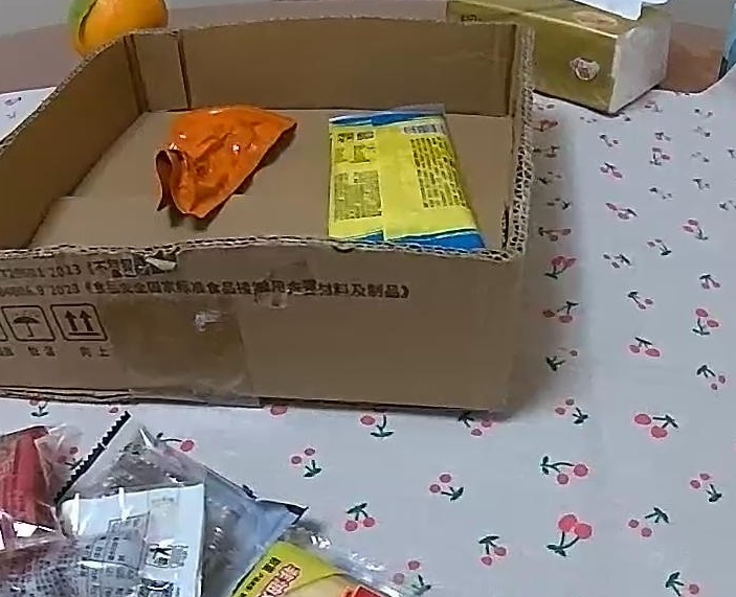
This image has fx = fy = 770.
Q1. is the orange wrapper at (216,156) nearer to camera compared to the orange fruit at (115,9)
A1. Yep.

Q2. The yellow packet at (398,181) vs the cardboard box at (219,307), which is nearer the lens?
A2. The cardboard box.

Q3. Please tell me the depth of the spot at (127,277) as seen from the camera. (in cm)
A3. About 27.1 centimeters.

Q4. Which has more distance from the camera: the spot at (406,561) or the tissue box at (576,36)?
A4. The tissue box at (576,36).

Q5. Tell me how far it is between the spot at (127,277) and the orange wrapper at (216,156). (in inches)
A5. About 6.0 inches.

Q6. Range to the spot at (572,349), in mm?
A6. About 324 millimeters.

